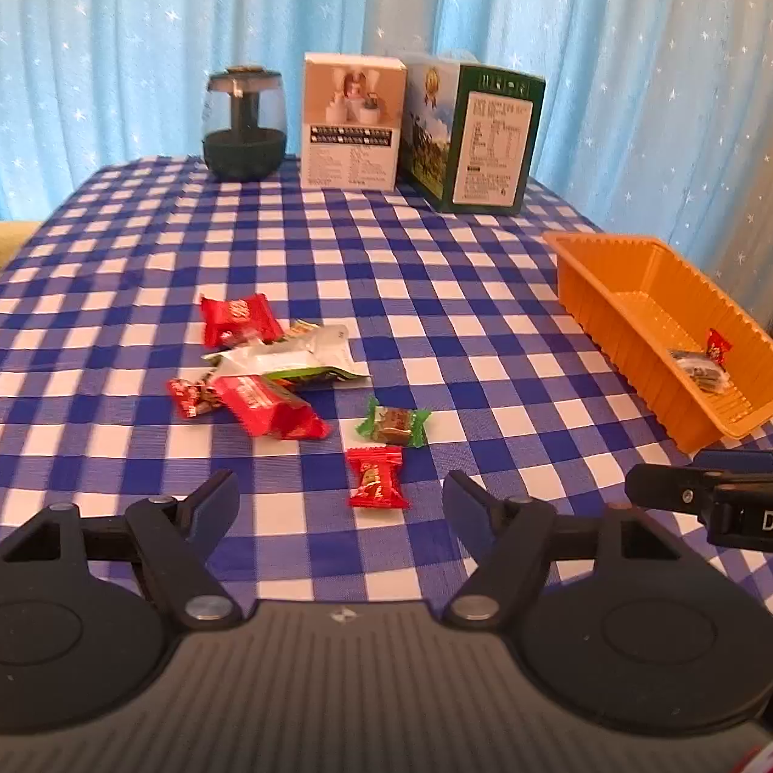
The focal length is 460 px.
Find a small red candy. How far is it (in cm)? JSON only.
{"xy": [264, 409], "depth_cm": 24.8}
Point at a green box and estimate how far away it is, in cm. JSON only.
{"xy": [471, 118], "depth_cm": 46.6}
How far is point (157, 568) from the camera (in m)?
0.068
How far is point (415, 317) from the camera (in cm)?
38.2
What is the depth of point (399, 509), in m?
0.250
